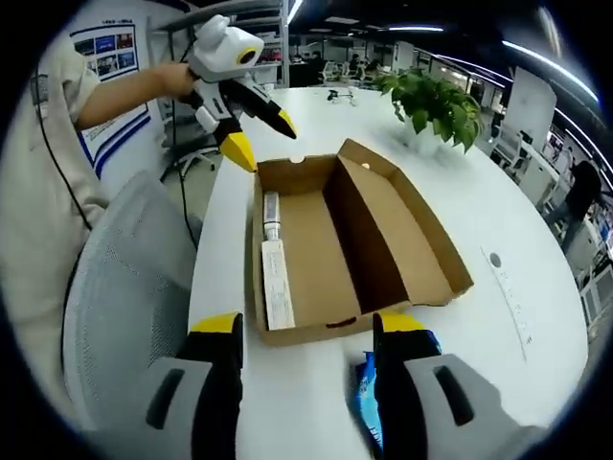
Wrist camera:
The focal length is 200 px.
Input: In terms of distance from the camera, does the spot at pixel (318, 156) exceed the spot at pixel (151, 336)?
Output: yes
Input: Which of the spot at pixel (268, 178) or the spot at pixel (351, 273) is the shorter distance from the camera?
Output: spot at pixel (351, 273)
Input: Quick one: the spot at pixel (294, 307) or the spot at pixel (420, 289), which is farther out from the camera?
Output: spot at pixel (294, 307)
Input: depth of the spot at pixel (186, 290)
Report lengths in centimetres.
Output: 29.1
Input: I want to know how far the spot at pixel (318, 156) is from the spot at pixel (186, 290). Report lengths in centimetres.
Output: 33.9
